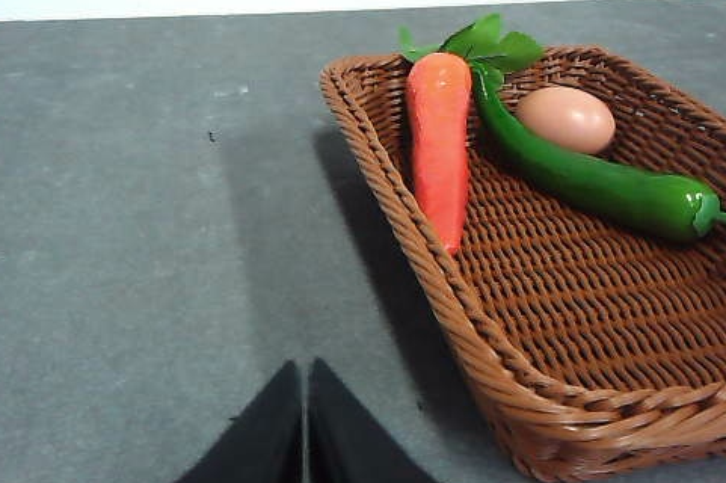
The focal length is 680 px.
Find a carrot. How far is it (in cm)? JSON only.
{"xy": [441, 142], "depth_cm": 36.7}
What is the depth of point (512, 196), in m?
0.390
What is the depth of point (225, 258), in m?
0.359
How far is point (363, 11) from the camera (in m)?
0.739
